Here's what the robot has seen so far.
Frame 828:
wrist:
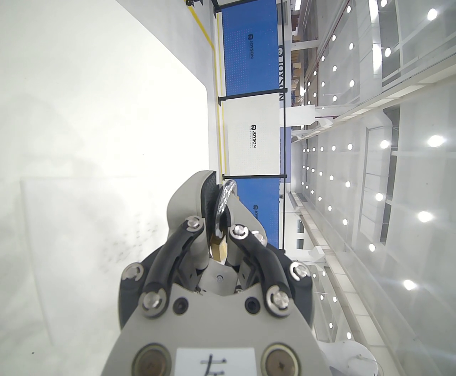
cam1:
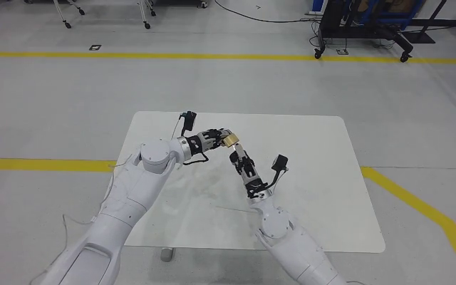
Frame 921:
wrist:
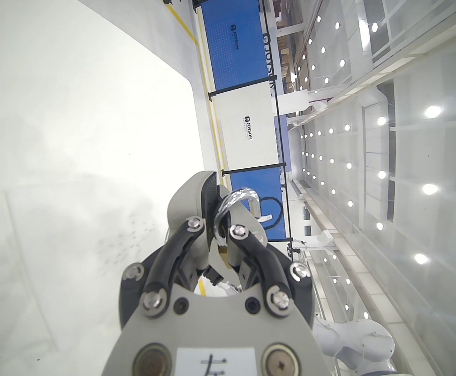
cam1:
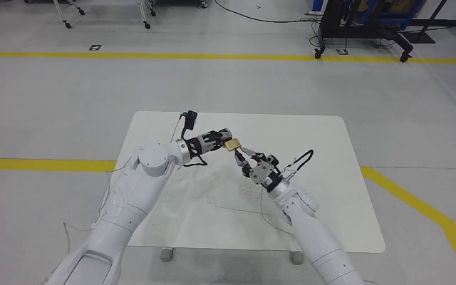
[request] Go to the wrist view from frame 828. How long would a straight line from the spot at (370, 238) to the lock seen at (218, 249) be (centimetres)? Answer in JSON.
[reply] {"value_cm": 599}
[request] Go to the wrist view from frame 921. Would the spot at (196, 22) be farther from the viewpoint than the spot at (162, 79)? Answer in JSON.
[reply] {"value": true}
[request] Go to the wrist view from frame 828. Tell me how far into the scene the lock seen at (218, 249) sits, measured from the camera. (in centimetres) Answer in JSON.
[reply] {"value_cm": 12}
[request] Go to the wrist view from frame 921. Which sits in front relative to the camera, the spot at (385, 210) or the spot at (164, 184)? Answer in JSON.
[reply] {"value": "spot at (164, 184)"}
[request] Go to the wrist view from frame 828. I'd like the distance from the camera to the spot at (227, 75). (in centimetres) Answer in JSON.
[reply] {"value_cm": 275}
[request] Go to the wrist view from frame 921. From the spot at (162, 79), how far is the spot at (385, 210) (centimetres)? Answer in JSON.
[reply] {"value_cm": 569}
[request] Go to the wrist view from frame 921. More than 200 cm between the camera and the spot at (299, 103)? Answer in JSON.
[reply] {"value": true}
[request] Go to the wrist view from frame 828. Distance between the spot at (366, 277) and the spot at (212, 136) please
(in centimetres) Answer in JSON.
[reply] {"value_cm": 543}
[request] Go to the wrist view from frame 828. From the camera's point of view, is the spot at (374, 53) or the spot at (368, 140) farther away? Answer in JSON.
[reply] {"value": "spot at (368, 140)"}
